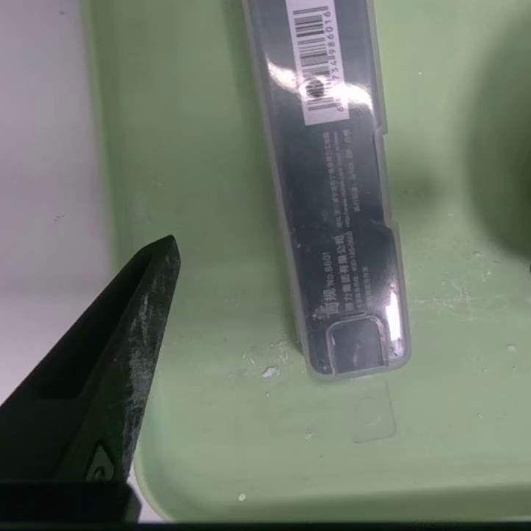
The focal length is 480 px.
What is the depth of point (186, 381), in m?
0.170
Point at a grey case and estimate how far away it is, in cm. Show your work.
Position in the image: (328, 192)
Edge pixels: (276, 191), (385, 177)
Apparent size = sqrt((385 - 276)**2 + (191 - 177)**2) = 110 px
Real size ~ 3.3 cm
Depth = focal length * real size / apparent size = 480 * 3.3 / 110 = 14.4 cm
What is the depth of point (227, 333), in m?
0.167
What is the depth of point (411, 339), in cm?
17.3
